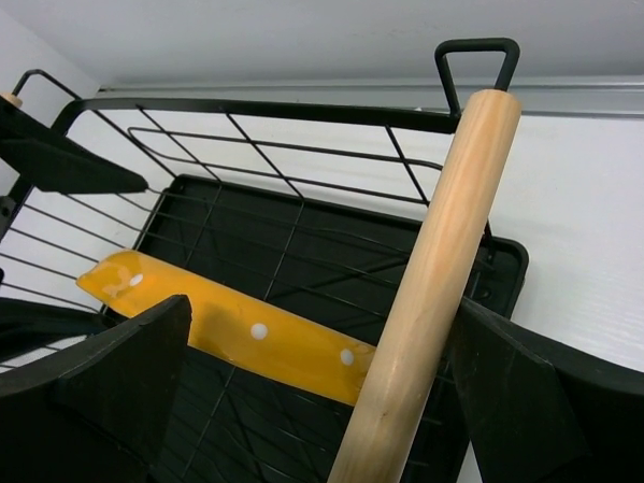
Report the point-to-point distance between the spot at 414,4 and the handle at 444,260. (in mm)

380

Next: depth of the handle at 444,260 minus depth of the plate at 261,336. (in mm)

-34

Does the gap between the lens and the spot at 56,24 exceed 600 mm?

Yes

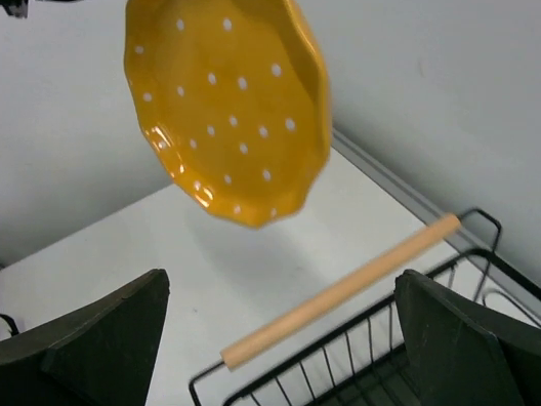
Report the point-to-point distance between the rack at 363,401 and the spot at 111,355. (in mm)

442

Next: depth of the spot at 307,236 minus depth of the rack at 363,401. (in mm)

222

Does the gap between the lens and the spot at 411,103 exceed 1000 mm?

No

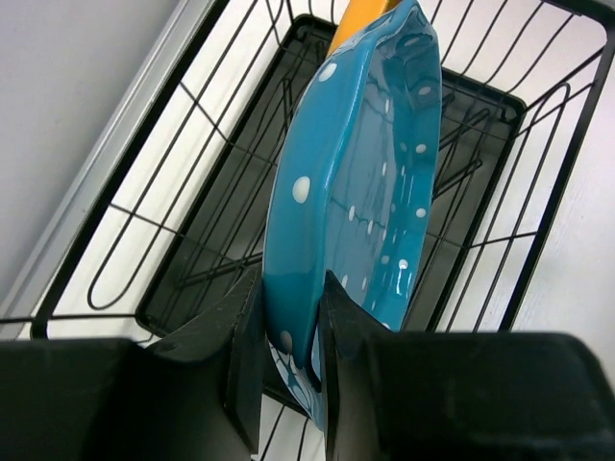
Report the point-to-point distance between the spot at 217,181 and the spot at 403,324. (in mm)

270

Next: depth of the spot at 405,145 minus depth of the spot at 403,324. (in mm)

-161

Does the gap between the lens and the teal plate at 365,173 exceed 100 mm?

Yes

